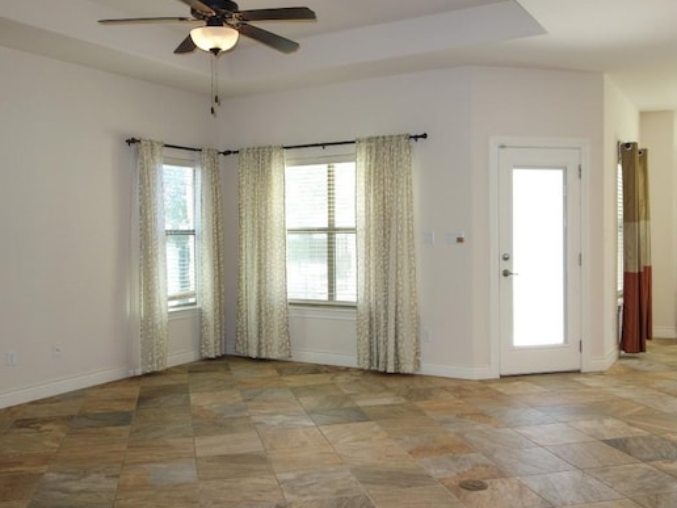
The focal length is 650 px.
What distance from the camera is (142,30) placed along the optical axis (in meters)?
5.62

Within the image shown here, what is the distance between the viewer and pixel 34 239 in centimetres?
546

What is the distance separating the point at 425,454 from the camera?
4016 mm

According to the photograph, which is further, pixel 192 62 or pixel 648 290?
pixel 648 290

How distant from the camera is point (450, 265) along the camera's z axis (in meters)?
5.97

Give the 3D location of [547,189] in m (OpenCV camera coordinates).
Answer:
(1.96, -0.60, 6.03)

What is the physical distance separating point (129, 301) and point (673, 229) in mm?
6490

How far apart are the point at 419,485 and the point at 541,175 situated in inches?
137

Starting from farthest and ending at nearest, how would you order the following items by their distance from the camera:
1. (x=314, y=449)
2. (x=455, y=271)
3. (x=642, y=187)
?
(x=642, y=187) > (x=455, y=271) > (x=314, y=449)

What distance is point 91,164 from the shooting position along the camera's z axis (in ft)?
19.4

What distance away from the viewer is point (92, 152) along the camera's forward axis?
5933mm

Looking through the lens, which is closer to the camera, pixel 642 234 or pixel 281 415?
pixel 281 415

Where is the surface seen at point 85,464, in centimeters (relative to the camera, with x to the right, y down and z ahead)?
(-152, 127, 401)

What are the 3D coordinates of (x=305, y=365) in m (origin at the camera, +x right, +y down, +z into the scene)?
(-0.34, 1.13, 6.65)

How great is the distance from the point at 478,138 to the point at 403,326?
6.07ft

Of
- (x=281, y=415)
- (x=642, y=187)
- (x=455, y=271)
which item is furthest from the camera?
(x=642, y=187)

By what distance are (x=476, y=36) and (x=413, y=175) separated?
56.5 inches

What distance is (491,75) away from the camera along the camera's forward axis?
5.84 metres

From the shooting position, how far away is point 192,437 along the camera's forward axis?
4.45 m

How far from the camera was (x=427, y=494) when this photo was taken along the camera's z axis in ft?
11.3

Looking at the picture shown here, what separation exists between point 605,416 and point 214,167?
14.9 feet

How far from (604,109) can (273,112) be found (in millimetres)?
3308

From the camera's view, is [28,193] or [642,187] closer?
[28,193]
